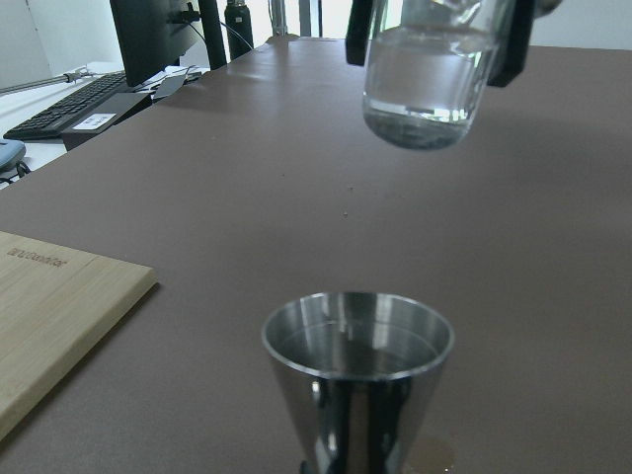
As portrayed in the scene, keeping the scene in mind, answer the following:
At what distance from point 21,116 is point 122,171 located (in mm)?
713

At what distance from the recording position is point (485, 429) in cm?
29.7

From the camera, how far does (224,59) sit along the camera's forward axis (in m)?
1.077

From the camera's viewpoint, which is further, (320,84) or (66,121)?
(66,121)

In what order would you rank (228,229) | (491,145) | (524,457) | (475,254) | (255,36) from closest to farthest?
1. (524,457)
2. (475,254)
3. (228,229)
4. (491,145)
5. (255,36)

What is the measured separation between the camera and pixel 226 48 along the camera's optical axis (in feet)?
3.819

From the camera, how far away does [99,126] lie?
0.864 metres

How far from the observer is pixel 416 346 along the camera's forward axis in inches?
5.06

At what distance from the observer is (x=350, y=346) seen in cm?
13.6

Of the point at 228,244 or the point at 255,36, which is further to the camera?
the point at 255,36

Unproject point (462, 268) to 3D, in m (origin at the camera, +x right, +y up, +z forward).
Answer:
(0.137, -0.027, 0.431)

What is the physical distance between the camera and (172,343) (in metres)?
0.368

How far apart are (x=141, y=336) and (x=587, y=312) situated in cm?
36.7

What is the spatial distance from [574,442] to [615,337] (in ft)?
0.365

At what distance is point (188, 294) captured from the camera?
41.5 cm

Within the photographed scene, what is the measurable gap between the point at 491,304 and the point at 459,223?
0.126 meters

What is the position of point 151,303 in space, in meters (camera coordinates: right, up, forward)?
(-0.146, -0.057, 0.407)

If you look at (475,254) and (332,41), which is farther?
(332,41)

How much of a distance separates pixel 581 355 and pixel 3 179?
30.85 inches

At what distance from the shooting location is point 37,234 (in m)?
0.504

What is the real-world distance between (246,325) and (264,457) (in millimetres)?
117

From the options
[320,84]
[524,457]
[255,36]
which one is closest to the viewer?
[524,457]

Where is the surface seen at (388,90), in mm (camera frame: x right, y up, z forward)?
(25, 51, 158)
